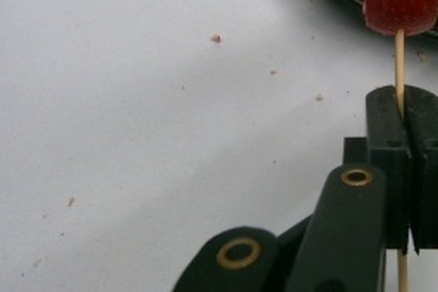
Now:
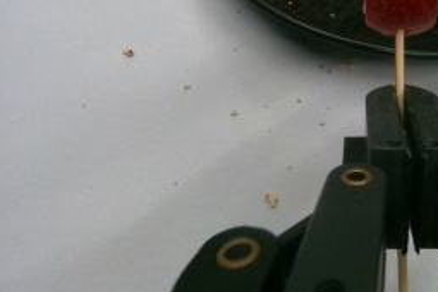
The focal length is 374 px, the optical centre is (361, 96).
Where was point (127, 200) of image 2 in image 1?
[233, 175]
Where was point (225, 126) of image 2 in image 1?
[312, 109]
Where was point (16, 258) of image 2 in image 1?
[145, 223]
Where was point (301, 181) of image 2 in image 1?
hidden
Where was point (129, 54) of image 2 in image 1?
[217, 40]
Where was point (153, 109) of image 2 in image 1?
[245, 92]
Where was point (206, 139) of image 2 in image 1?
[297, 122]
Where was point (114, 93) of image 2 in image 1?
[207, 76]
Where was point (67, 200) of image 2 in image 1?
[180, 173]
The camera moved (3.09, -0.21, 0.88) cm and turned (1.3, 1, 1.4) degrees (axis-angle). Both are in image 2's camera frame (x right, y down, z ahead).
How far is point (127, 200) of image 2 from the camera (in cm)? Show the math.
Same point in image 1: (233, 175)
Lens distortion: small
Corrected for the turn = (233, 175) rotated by (-1.3, -1, -1.4) degrees = (227, 188)
Parallax in x = 227 - 127 = 100 px
Pixels from centre = 227 - 361 = -134 px
Depth = (focal length · move right - pixels from centre · move ahead) / parallax = (374 · 3.09 - (-134) · 0.88) / 100 = (1155.66 - (-117.92)) / 100 = 1273.58 / 100 = 12.7 cm
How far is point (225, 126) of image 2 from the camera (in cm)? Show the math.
Same point in image 1: (312, 109)
Lens distortion: small
Corrected for the turn = (312, 109) rotated by (-1.3, -1, -1.4) degrees = (306, 119)
Parallax in x = 306 - 225 = 81 px
Pixels from centre = 306 - 361 = -55 px
Depth = (focal length · move right - pixels from centre · move ahead) / parallax = (374 · 3.09 - (-55) · 0.88) / 81 = (1155.66 - (-48.4)) / 81 = 1204.06 / 81 = 14.9 cm
